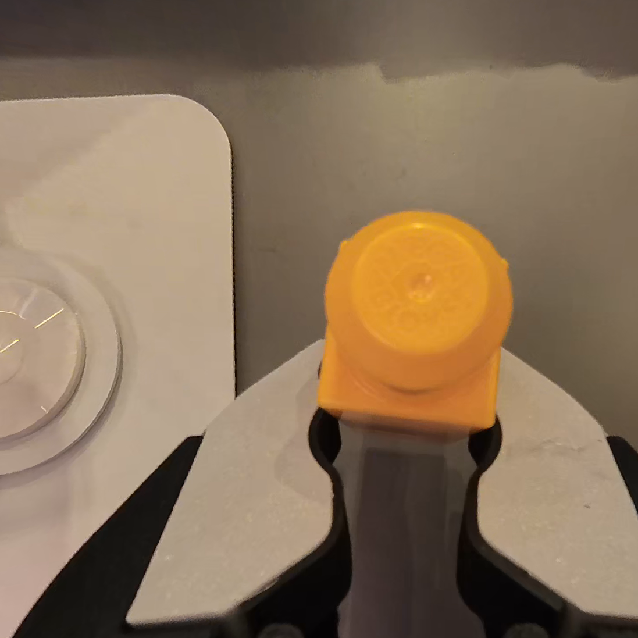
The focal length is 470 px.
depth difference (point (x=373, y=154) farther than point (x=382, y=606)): 2.2 in
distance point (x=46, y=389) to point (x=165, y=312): 1.9 in
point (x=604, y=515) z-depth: 2.5 in
